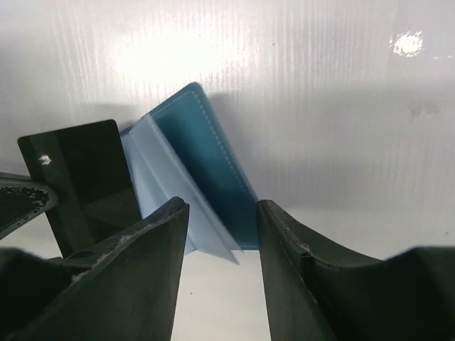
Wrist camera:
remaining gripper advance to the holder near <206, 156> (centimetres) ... 2.8
